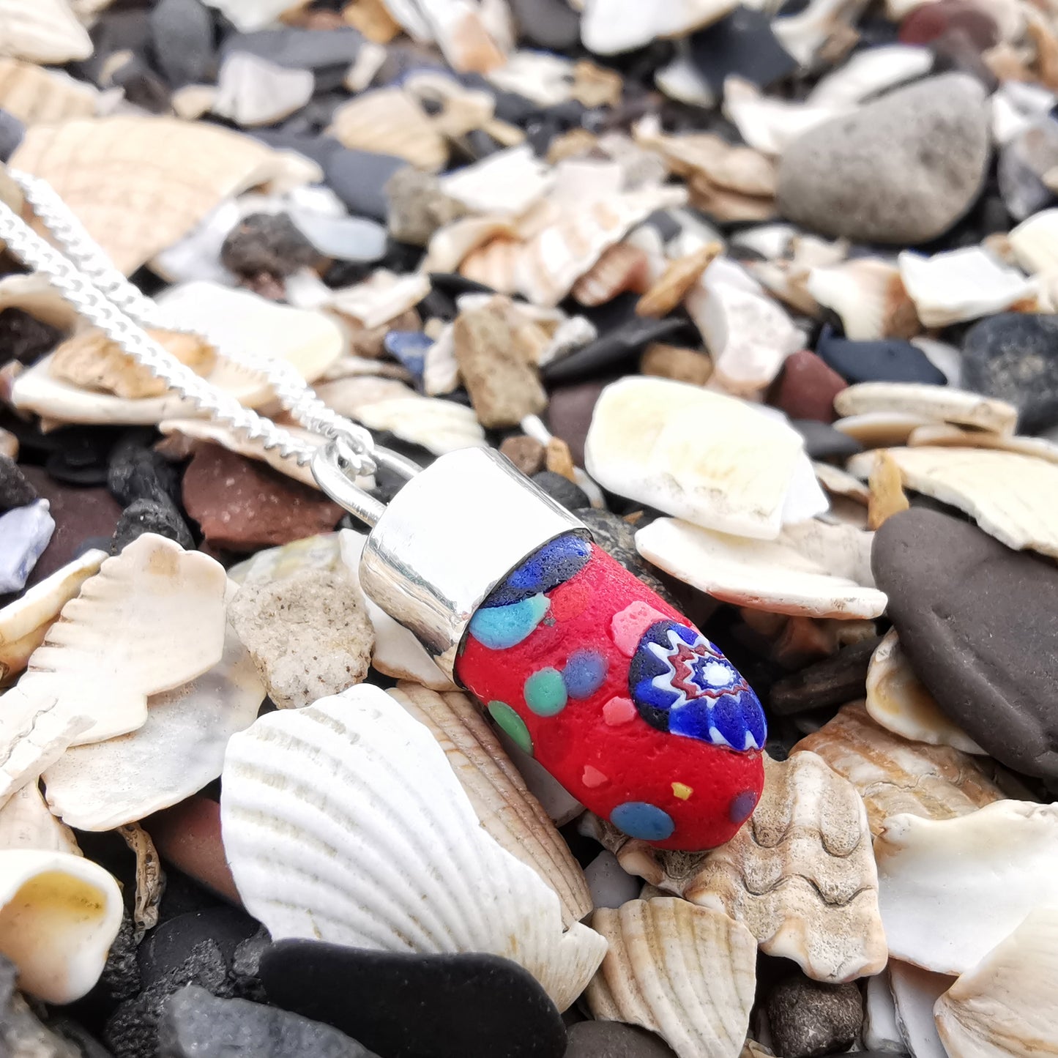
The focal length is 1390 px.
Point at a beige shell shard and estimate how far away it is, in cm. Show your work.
Location: (389, 865)
Endpoints: (228, 748), (589, 974)
Apparent size = sqrt((589 - 228)**2 + (974 - 748)**2) = 426 px
Physical size ~ 2.4 cm
Distance from the camera = focal length * physical size / apparent size = 1390 * 2.4 / 426 = 7.8 cm
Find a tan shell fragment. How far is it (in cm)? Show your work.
Location: (148, 176)
Endpoints: (11, 163), (318, 176)
Apparent size = sqrt((318 - 11)**2 + (176 - 163)**2) = 307 px
Physical size ~ 2.7 cm
Distance from the camera = focal length * physical size / apparent size = 1390 * 2.7 / 307 = 12.2 cm
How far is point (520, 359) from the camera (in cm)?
11.6
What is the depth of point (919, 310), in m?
0.121
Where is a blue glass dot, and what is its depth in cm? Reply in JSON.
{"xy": [508, 622], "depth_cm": 8.1}
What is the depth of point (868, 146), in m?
0.137
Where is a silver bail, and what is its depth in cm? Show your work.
Location: (447, 539)
Endpoints: (361, 566), (560, 504)
Apparent size = sqrt((560 - 361)**2 + (566 - 504)**2) = 208 px
Physical size ~ 1.3 cm
Distance from the camera = focal length * physical size / apparent size = 1390 * 1.3 / 208 = 8.7 cm
